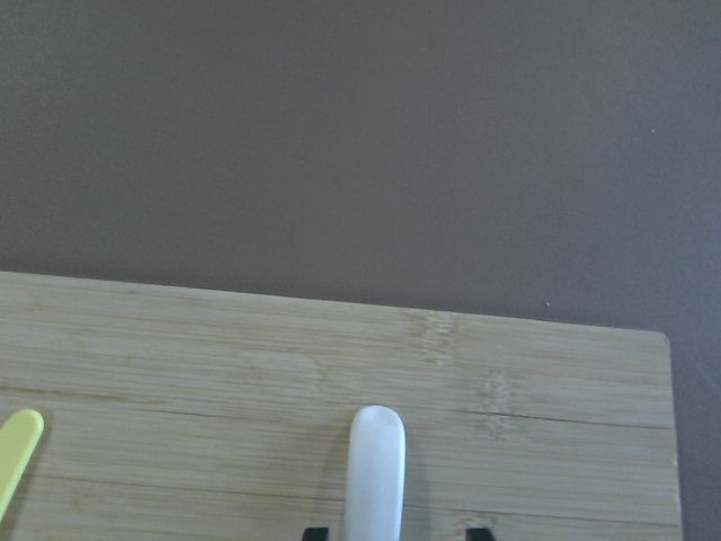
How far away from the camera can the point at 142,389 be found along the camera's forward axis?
0.553 ft

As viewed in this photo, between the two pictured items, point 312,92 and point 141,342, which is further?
point 312,92

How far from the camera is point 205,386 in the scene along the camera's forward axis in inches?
6.71

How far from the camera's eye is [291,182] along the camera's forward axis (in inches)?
8.19

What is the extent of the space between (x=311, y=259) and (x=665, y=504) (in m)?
0.15

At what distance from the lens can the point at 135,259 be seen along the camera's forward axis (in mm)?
195

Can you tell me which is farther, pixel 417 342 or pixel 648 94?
pixel 648 94

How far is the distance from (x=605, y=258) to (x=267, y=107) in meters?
0.15

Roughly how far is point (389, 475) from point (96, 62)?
19.8cm

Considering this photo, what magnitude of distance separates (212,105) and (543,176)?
139 millimetres

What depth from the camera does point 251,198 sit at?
0.672 ft

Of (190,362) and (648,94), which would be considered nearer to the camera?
(190,362)

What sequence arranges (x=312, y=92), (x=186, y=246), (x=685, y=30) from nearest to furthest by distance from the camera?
(x=186, y=246) < (x=312, y=92) < (x=685, y=30)

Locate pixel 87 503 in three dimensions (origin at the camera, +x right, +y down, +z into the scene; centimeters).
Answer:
(-8.3, 7.0, 15.8)

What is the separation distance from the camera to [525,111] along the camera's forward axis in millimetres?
225

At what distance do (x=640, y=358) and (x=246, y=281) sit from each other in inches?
5.68

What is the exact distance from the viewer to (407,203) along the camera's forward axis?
209 millimetres

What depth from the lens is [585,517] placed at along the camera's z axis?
0.550ft

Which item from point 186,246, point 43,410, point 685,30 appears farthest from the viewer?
point 685,30

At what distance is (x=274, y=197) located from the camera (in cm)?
20.6

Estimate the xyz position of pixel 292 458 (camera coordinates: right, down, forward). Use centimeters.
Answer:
(-2.2, 5.9, 16.6)

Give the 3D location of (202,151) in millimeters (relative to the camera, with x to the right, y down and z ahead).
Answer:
(-63, -49, 209)

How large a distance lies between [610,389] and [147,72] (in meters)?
0.22
